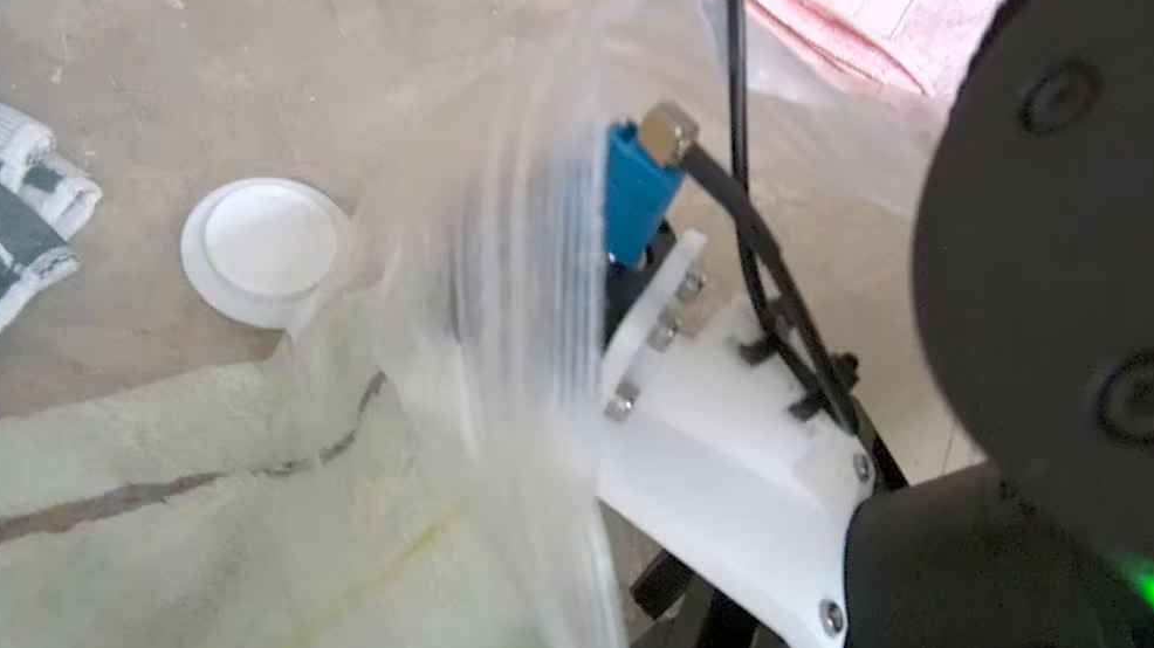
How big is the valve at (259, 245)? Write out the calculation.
True span ≈ 5.3 cm
Edge pixels: (194, 207), (324, 284)
Span in pixels = √((324 − 194)² + (284 − 207)²) = 151 px
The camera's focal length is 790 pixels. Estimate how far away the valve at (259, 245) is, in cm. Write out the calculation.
Distance = focal length × true span ÷ span in pixels = 790 × 5.3 ÷ 151 = 27.7 cm
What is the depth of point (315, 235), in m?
0.29
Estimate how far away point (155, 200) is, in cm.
27.8
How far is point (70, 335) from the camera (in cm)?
25.1
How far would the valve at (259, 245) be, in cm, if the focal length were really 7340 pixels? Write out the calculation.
Distance = focal length × true span ÷ span in pixels = 7340 × 5.3 ÷ 151 = 257.6 cm
